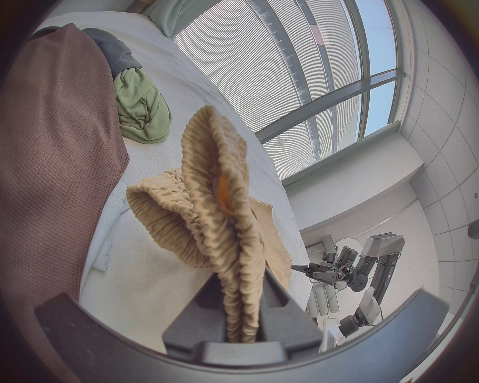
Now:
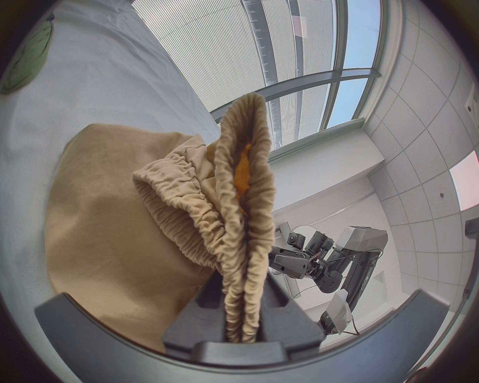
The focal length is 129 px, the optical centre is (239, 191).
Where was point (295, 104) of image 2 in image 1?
[330, 116]
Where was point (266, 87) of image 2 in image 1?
[302, 106]
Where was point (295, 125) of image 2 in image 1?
[332, 137]
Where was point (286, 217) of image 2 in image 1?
[327, 230]
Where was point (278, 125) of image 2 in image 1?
[316, 140]
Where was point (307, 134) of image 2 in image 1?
[346, 144]
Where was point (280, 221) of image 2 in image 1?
[322, 233]
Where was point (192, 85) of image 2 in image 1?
[238, 113]
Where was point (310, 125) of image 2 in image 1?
[347, 135]
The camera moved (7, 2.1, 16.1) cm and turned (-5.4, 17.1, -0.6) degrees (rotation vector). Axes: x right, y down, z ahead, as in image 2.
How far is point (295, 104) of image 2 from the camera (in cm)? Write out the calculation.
In image 1: (330, 116)
Lens distortion: too large to triangulate
Depth ~ 133.4 cm
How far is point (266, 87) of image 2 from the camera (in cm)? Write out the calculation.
In image 1: (302, 106)
Lens distortion: too large to triangulate
Depth ~ 112.9 cm
